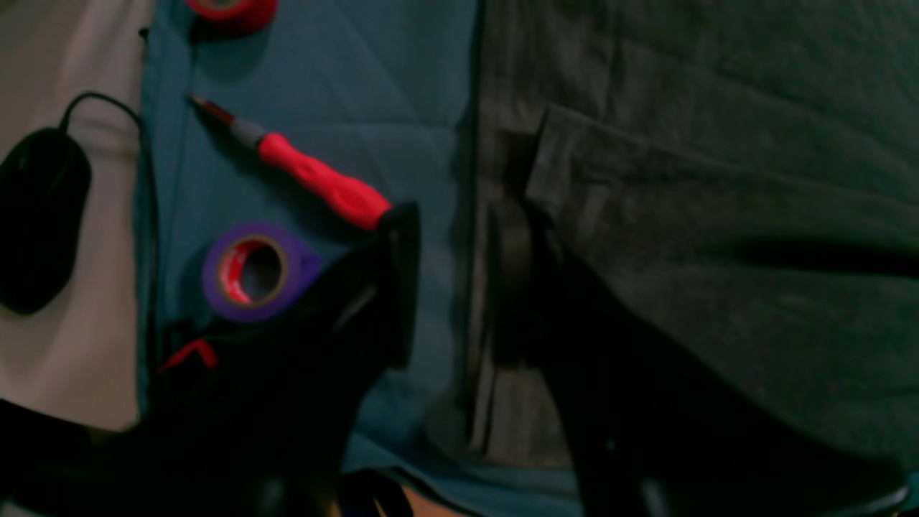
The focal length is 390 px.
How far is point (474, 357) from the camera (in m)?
0.193
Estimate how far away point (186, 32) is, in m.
0.229
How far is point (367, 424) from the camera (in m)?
0.194
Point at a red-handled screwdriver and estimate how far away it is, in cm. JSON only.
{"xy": [352, 198], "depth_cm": 19.3}
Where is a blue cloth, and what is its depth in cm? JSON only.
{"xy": [352, 77], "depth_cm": 21.7}
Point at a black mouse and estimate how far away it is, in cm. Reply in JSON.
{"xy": [46, 174], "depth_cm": 21.7}
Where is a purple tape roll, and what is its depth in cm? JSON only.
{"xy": [253, 235], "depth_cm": 19.5}
